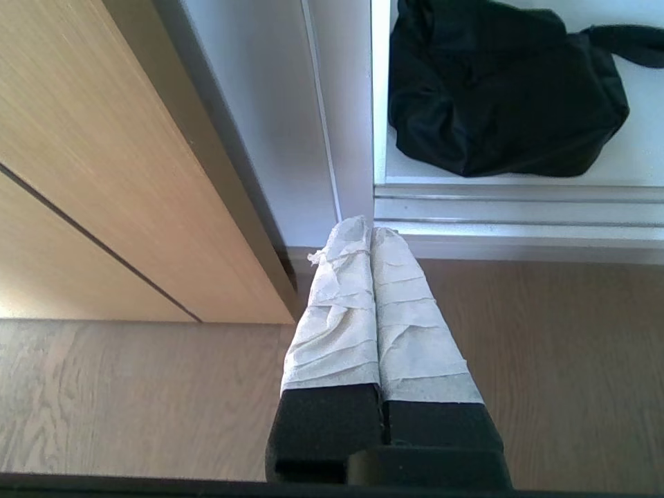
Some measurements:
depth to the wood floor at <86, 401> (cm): 71.4
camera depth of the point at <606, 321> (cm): 71.1
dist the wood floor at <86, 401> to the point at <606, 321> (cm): 84.1
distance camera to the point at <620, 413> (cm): 65.3
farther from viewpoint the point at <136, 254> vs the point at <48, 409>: point at <48, 409>
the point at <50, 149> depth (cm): 30.4
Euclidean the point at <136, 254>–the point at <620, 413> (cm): 69.2
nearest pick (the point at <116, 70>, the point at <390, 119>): point at <116, 70>
